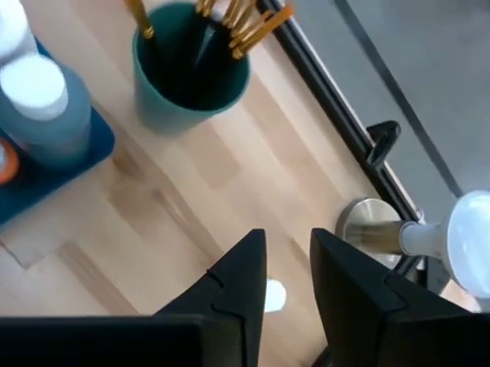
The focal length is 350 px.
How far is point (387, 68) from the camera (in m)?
1.71
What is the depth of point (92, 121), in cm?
26.6
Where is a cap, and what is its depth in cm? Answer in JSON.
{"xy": [33, 84], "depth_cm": 16.5}
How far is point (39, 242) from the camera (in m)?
0.30
